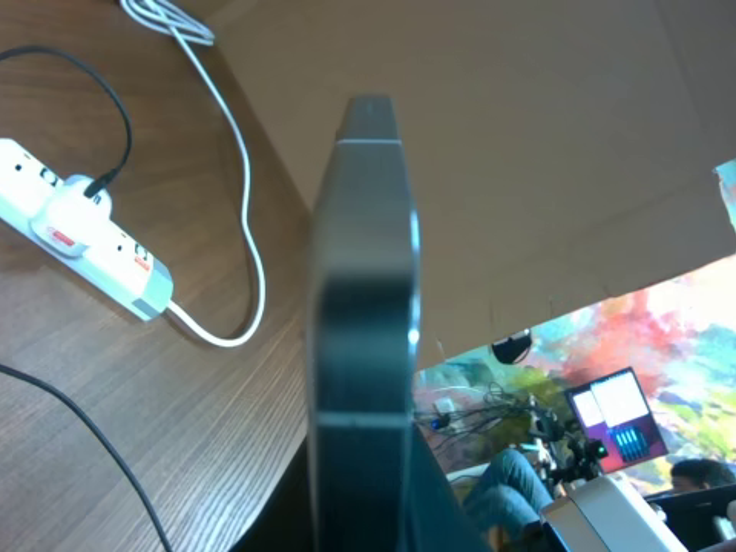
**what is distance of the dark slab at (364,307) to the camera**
5.0 cm.

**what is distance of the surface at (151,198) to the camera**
58.5 cm.

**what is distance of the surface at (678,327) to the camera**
244.3 cm.

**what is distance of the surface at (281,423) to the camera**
64.1 cm.

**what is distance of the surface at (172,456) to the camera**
47.0 cm.

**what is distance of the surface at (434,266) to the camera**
97.2 cm.

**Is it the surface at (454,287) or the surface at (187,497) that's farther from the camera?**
The surface at (454,287).

